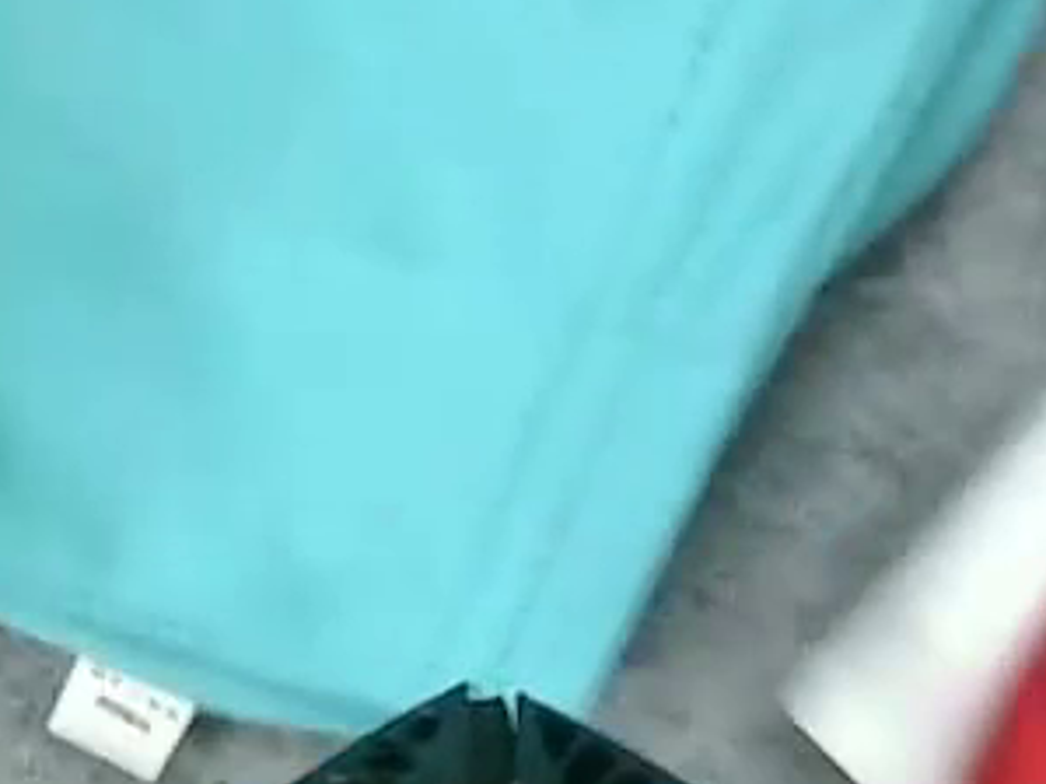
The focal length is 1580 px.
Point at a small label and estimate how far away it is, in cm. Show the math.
Pixel: (124, 722)
Opposite edges: (65, 690), (174, 745)
Span in pixels = √((174 - 65)² + (745 - 690)²) = 122 px
Physical span ≈ 1.4 cm
Depth = focal length · physical span / span in pixels = 1580 · 1.4 / 122 = 18.1 cm
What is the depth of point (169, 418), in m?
0.17
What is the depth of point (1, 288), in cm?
16.3
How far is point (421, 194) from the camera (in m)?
0.17
